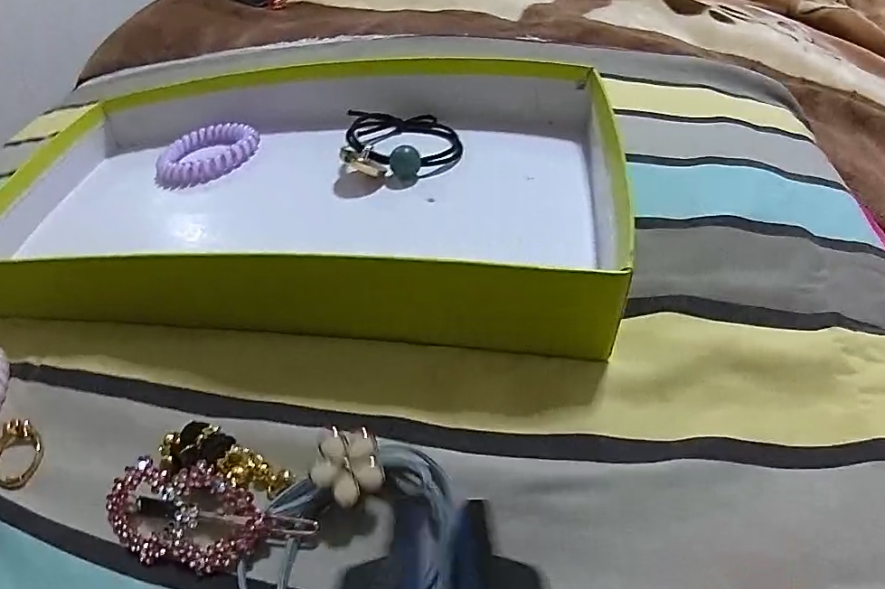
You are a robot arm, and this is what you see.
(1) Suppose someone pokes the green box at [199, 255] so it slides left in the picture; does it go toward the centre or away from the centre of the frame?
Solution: Away from the centre
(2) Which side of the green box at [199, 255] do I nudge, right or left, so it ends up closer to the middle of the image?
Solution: Left
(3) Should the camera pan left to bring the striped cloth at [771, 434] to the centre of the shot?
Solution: No
